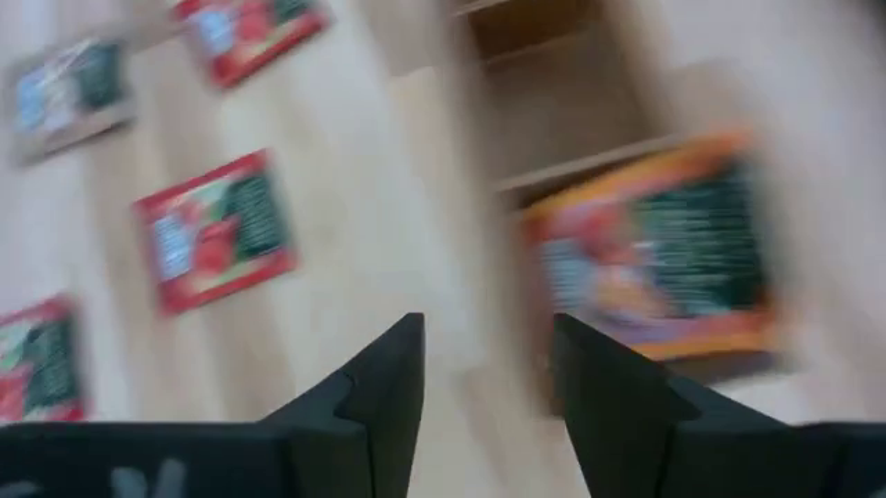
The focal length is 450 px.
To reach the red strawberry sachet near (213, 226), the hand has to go left.
